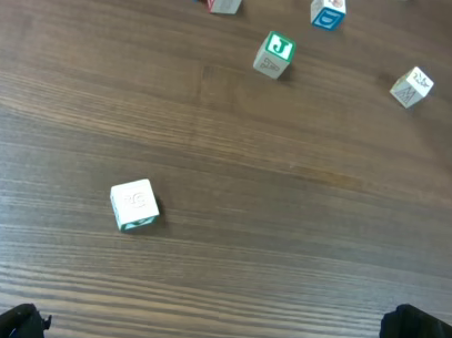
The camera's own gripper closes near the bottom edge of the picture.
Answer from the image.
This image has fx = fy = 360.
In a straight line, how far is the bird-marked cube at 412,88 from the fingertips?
0.425 metres.
